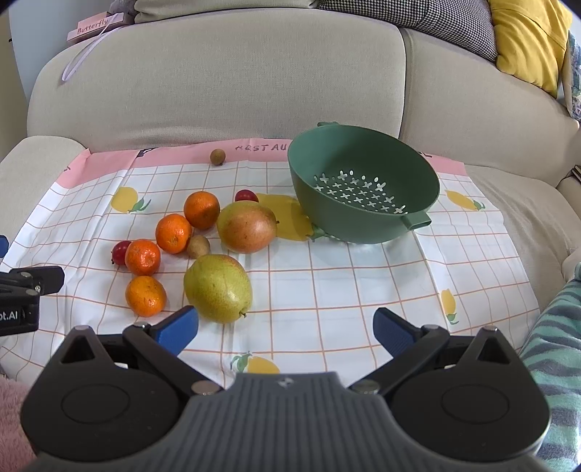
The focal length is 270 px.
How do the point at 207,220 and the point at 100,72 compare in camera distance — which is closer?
the point at 207,220

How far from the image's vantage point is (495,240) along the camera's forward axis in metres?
0.359

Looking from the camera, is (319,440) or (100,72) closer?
(319,440)

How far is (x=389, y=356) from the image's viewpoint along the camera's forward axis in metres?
0.239

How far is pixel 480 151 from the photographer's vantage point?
54.2 cm

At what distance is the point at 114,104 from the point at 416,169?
1.982 feet

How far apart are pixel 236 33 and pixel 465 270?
577mm

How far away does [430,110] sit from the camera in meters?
0.496

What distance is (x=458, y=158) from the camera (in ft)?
1.816

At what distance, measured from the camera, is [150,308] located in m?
0.247

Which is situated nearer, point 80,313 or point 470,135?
point 80,313

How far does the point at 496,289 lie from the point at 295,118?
1.547ft

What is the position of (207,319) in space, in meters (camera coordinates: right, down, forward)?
(-0.081, 0.078, 0.266)

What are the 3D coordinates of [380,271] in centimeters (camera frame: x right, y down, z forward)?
(11.2, 3.2, 31.3)

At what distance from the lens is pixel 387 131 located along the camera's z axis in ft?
1.723

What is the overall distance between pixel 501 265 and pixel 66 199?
0.785m

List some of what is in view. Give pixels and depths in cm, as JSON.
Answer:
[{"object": "sofa backrest", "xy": [218, 79], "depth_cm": 45.4}, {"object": "tilted empty green colander", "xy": [362, 181], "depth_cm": 41.5}]

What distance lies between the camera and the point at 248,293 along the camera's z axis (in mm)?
253
